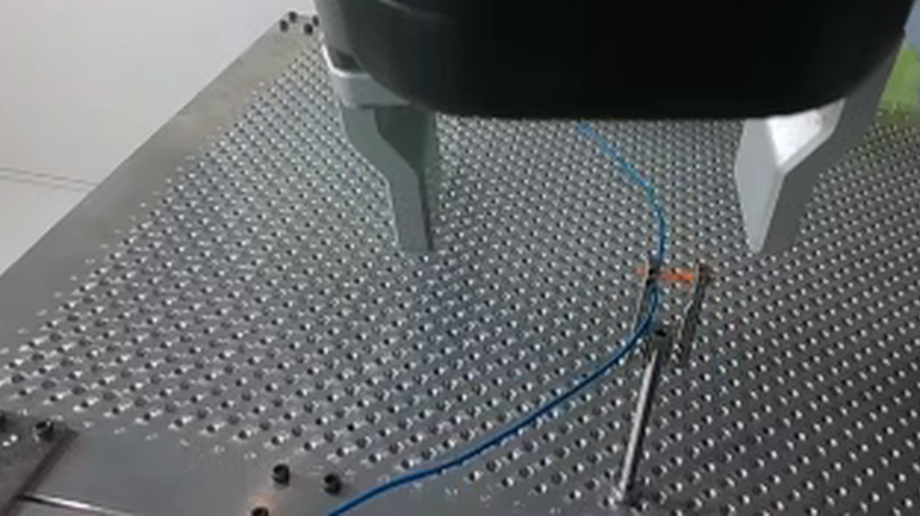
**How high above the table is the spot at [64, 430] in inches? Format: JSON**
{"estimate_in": 0}

